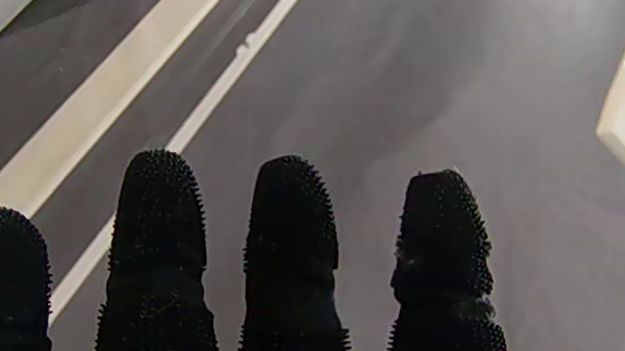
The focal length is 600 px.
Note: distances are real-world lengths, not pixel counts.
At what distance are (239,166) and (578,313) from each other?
43.8cm

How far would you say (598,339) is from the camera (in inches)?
27.52

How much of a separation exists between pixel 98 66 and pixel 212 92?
0.342 feet

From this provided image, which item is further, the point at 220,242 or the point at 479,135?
the point at 479,135

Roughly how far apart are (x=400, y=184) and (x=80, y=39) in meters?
0.342

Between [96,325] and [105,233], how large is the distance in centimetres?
7.2

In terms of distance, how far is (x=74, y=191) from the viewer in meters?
0.465

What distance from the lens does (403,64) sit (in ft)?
2.259

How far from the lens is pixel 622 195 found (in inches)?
31.86

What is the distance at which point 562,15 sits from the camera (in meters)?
0.869

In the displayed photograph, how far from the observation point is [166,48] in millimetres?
544

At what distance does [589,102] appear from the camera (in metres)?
0.837

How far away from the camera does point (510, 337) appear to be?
0.638 metres

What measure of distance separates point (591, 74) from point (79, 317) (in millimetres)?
749

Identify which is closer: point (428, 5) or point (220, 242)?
point (220, 242)

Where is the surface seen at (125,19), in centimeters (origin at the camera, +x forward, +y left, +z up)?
(53.2, 16.9, 14.1)

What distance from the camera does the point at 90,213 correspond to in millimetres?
465

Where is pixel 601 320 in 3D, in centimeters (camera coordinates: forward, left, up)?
(71.2, -34.1, -17.1)

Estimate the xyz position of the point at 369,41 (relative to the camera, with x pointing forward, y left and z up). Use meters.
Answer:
(0.673, -0.062, 0.149)

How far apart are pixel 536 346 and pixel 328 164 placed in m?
0.305
